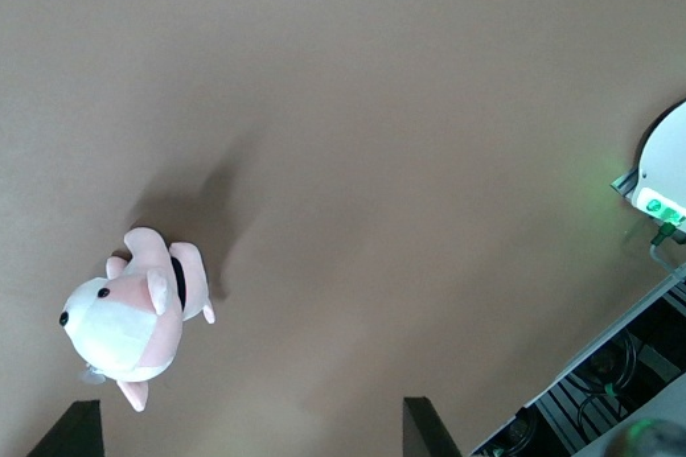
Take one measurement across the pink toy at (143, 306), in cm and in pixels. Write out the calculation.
Real span ≈ 17.7 cm
Endpoints: (90, 373), (192, 245)
Apparent span = √((192 − 90)² + (373 − 245)²) = 164 px
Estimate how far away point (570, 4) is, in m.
0.525
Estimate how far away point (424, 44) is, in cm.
52.4
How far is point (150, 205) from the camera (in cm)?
56.9
